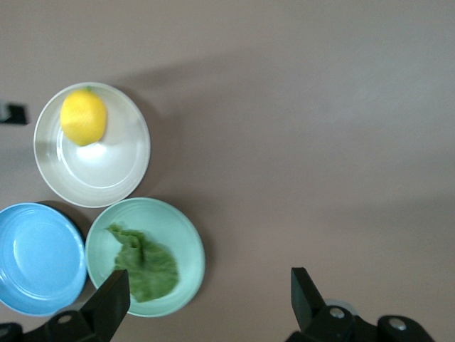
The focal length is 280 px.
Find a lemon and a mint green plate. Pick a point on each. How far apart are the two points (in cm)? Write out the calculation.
Lemon: pixel (82, 113), depth ~ 39.0 cm
Mint green plate: pixel (152, 216), depth ~ 44.6 cm
Difference across the image ~ 17.7 cm
Depth difference = 44.6 - 39.0 = 5.6 cm
Total distance = sqrt(difference across the image**2 + depth difference**2) = sqrt(17.7**2 + 5.6**2) = 18.6 cm
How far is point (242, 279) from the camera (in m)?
0.45
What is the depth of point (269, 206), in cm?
43.0
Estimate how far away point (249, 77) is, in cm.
41.5
